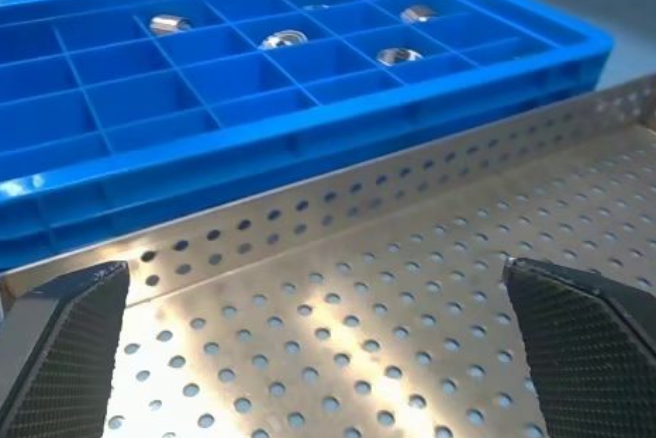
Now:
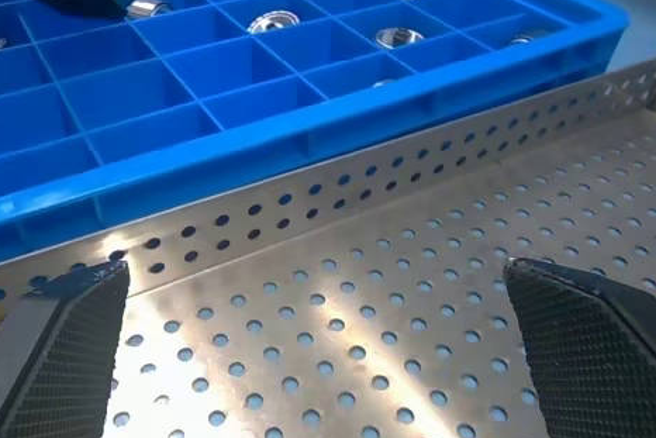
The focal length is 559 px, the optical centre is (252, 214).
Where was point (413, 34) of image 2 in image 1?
[412, 53]
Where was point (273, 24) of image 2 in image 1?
[282, 42]
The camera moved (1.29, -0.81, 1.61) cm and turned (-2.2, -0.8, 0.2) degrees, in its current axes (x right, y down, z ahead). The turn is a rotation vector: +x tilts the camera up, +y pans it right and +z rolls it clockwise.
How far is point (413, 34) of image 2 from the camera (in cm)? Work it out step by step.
In image 1: (412, 53)
Lens distortion: small
Without the rotation = (412, 53) rotated by (2.2, 0.8, -0.2) degrees = (422, 28)
Shift in x = 422 - 413 = 9 px, too small to triangulate
Estimated depth ≈ 37.4 cm
